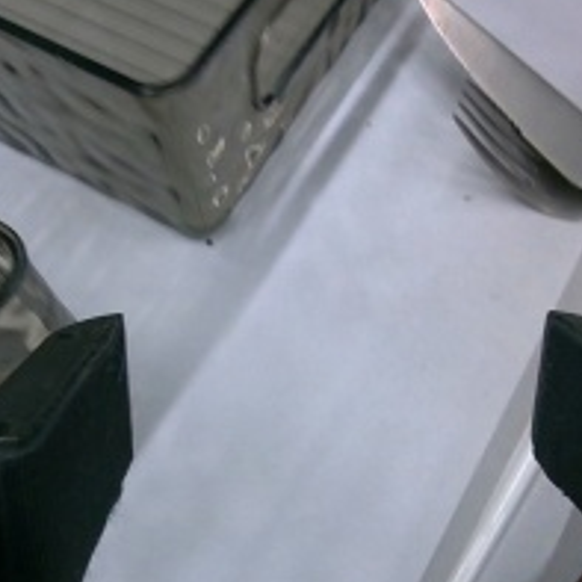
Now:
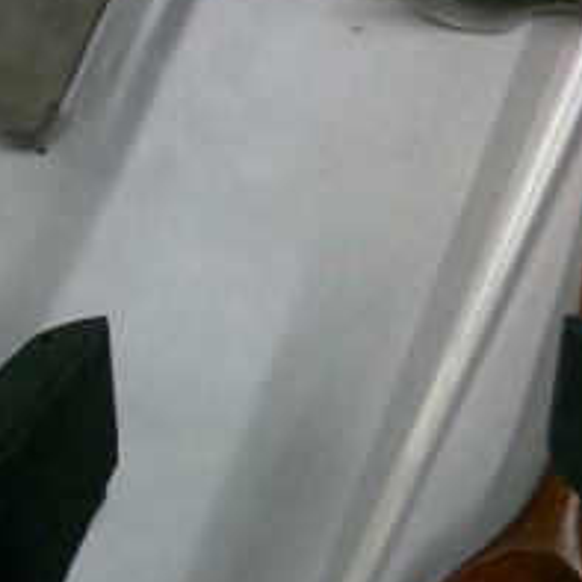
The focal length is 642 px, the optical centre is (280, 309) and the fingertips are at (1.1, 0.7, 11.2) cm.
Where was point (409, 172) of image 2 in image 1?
[497, 311]
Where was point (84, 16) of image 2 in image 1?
[262, 150]
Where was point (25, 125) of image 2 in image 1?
[208, 222]
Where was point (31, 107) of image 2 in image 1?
[216, 210]
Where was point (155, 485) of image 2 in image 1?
[261, 528]
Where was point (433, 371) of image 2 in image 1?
[504, 467]
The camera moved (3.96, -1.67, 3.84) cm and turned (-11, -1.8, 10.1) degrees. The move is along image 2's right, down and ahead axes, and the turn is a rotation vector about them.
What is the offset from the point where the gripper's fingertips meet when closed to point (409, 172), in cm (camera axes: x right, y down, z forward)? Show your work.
In image 1: (497, 311)
Lens distortion: small
Corrected for the turn = (497, 311) rotated by (11, 1.8, -10.1) degrees = (511, 144)
Disparity in x = 511 - 409 = 102 px
Pixels from centre = 511 - 280 = 231 px
Depth = (focal length · move right - pixels from centre · move ahead) / disparity = (642 · 3.96 - 231 · 3.84) / 102 = (2542.32 - 887.04) / 102 = 1655.28 / 102 = 16.2 cm
Right of the camera = (x - centre x) · depth / focal length = (409 - 280) · 16.2 / 642 = 3.3 cm
Down from the camera = (y - centre y) · depth / focal length = (172 - 309) · 16.2 / 642 = -3.5 cm
Offset = (right, down, depth) - fingertips = (3.3, -3.5, 16.2) - (1.1, 0.7, 11.2) = (2.2, -4.2, 5.0) cm
Between the fingers? no
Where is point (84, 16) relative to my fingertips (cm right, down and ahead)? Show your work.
In image 1: (262, 150)
Lens distortion: small
Corrected for the turn = (262, 150) rotated by (11, 1.8, -10.1) degrees = (241, 16)
Disparity in x = 241 - 84 = 157 px
Pixels from centre = 241 - 280 = -39 px
Depth = (focal length · move right - pixels from centre · move ahead) / disparity = (642 · 3.96 - (-39) · 3.84) / 157 = (2542.32 - (-149.76)) / 157 = 2692.08 / 157 = 17.1 cm
Right of the camera = (x - centre x) · depth / focal length = (84 - 280) · 17.1 / 642 = -5.2 cm
Down from the camera = (y - centre y) · depth / focal length = (16 - 309) · 17.1 / 642 = -7.8 cm
Offset = (right, down, depth) - fingertips = (-5.2, -7.8, 17.1) - (1.1, 0.7, 11.2) = (-6.3, -8.5, 5.9) cm
Between the fingers? no
